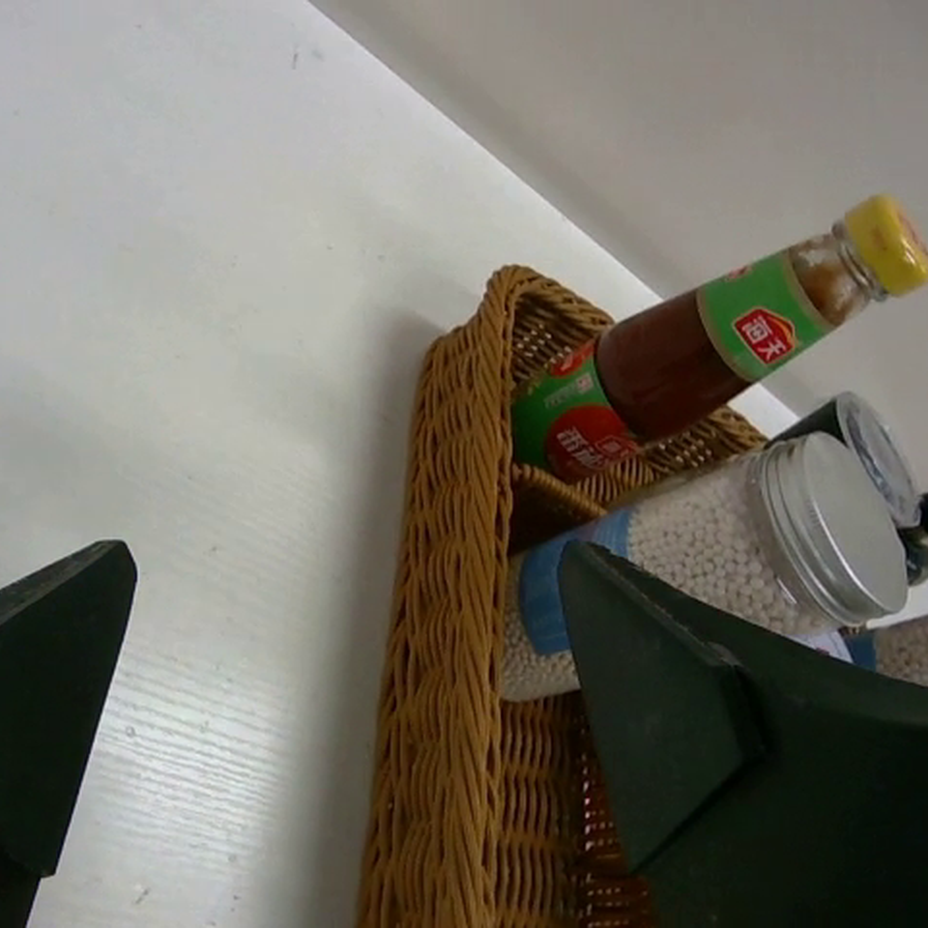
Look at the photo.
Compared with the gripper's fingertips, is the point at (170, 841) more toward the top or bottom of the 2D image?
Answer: Bottom.
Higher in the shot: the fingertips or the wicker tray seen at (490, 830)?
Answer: The fingertips.
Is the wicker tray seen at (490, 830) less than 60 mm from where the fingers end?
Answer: No.
